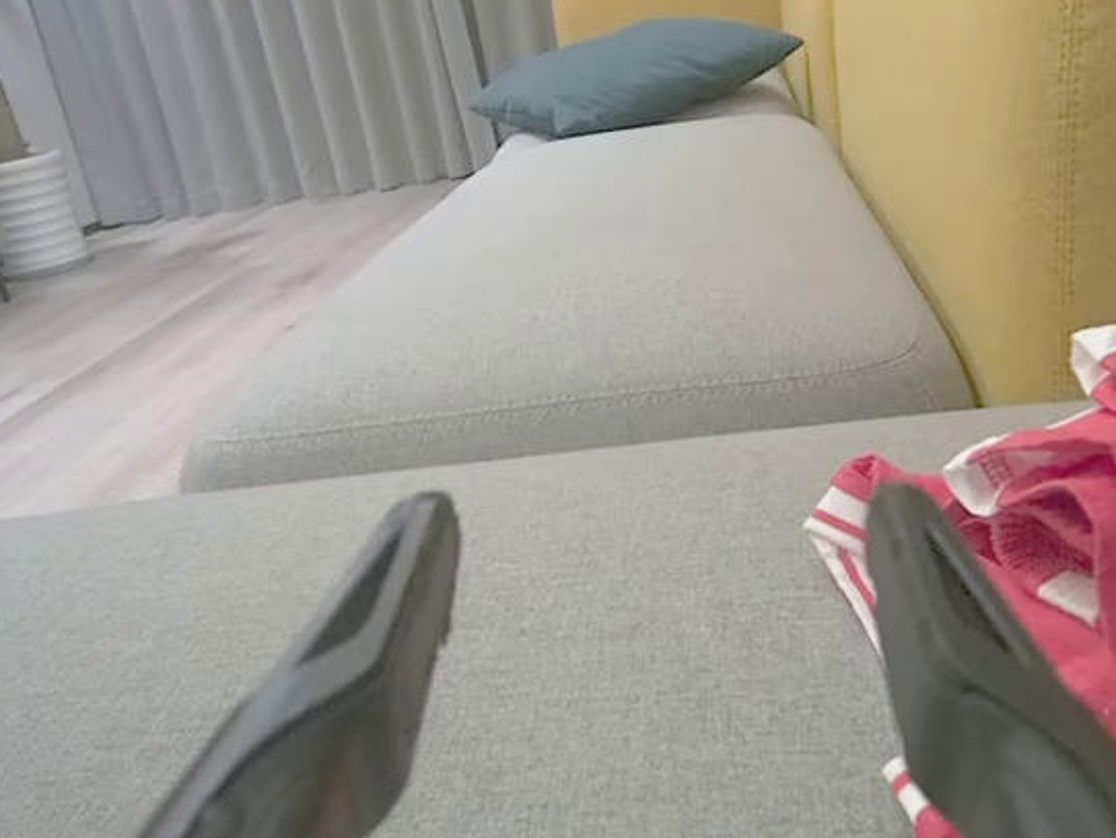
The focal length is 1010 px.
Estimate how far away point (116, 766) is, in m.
0.306
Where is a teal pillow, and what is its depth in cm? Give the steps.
Pixel: (633, 77)
Opposite edges: (493, 121), (778, 31)
Size in pixels = sqrt((778 - 493)^2 + (121 - 31)^2) = 299 px
True size ≈ 54.6 cm
Distance = focal length * true size / size in pixels = 1010 * 54.6 / 299 = 184.4 cm
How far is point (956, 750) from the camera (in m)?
0.081
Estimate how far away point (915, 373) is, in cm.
67.1
